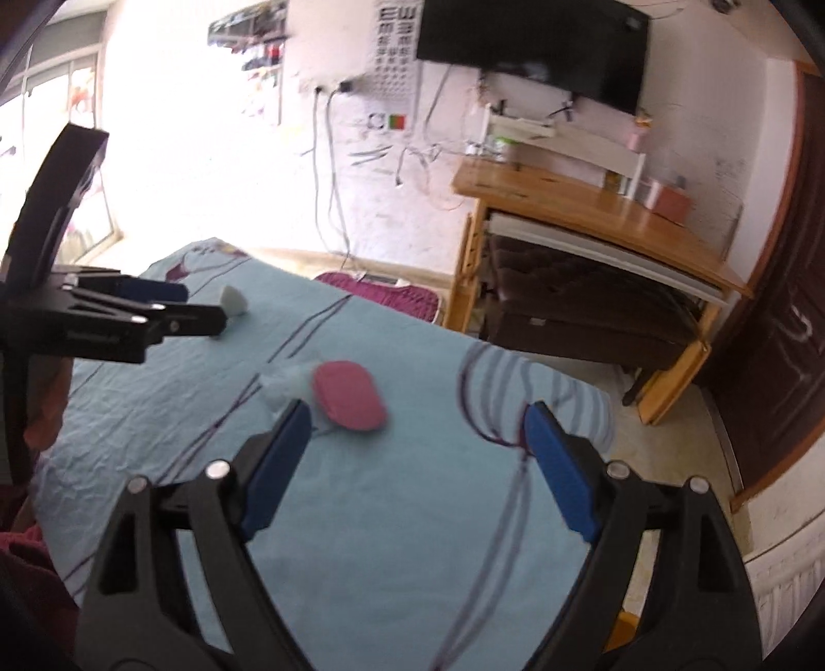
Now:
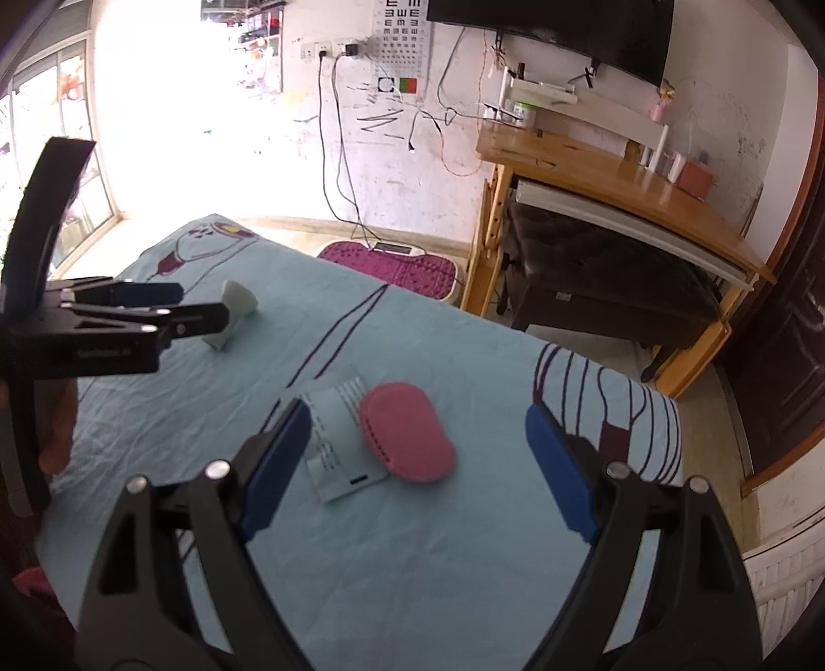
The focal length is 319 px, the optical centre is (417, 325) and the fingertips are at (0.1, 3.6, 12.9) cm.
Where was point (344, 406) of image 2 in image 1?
[305, 378]
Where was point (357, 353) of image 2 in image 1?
[320, 342]
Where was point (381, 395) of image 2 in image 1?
[331, 368]
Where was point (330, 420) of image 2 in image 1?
[293, 386]
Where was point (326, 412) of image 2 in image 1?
[290, 380]
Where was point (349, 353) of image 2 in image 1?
[315, 342]
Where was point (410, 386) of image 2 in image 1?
[356, 364]
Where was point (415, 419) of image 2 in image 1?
[356, 387]
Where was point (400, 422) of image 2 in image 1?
[344, 388]
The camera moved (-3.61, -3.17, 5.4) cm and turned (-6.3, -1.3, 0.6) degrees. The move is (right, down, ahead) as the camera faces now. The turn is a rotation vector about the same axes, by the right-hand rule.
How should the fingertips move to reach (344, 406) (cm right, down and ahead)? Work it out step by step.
Same point in image 1: (305, 378)
Lens distortion: small
Corrected for the turn = (305, 378) rotated by (6.3, 1.3, -0.6) degrees = (315, 343)
Disparity in y = 343 - 406 = -63 px
Pixels from centre = 343 - 325 = 18 px
Depth = (focal length · move down - pixels from centre · move ahead) / disparity = (319 · (-3.17) - 18 · 5.4) / (-63) = (-1011.23 - 97.2) / (-63) = -1108.43 / (-63) = 17.6 cm
Right of the camera ≈ -4.2 cm
Down from the camera ≈ 4.7 cm
From the fingertips = (right, down, depth) - fingertips = (-4.2, 4.7, 17.6) - (0.1, 3.6, 12.9) = (-4.3, 1.1, 4.7) cm
Between the fingers? no
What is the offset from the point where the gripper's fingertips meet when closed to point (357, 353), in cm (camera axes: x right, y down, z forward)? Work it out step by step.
Same point in image 1: (320, 342)
Lens distortion: small
Corrected for the turn = (320, 342) rotated by (6.3, 1.3, -0.6) degrees = (328, 308)
Disparity in y = 308 - 353 = -45 px
Pixels from centre = 308 - 325 = -17 px
Depth = (focal length · move down - pixels from centre · move ahead) / disparity = (319 · (-3.17) - (-17) · 5.4) / (-45) = (-1011.23 - (-91.8)) / (-45) = -919.43 / (-45) = 20.4 cm
Right of the camera = (x - centre x) · depth / focal length = (357 - 417) · 20.4 / 319 = -3.8 cm
Down from the camera = (y - centre y) · depth / focal length = (353 - 325) · 20.4 / 319 = 1.8 cm
From the fingertips = (right, down, depth) - fingertips = (-3.8, 1.8, 20.4) - (0.1, 3.6, 12.9) = (-3.9, -1.8, 7.5) cm
Between the fingers? no
